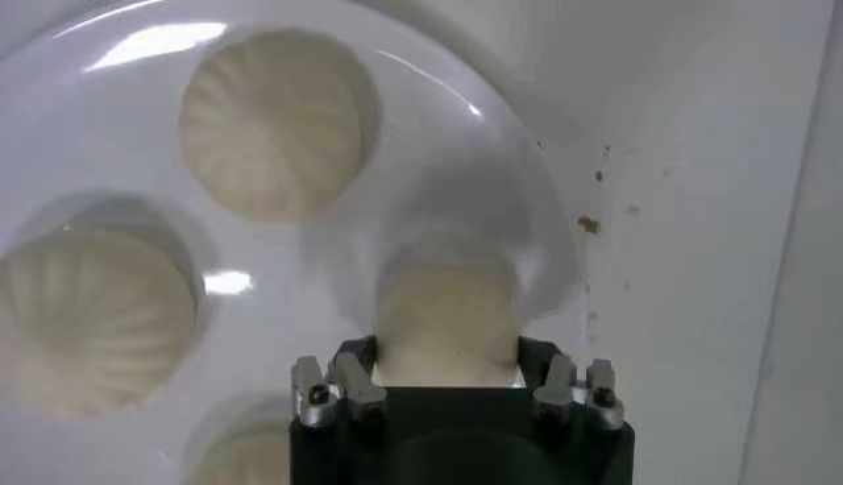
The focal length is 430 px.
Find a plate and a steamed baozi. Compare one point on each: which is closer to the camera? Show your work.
Plate: at (452, 199), depth: about 22.9 cm
Steamed baozi: at (95, 293), depth: about 17.6 cm
Comparison: 17.6 < 22.9
Closer: steamed baozi
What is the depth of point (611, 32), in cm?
24.8
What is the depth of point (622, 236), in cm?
26.0
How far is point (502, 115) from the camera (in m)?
0.212
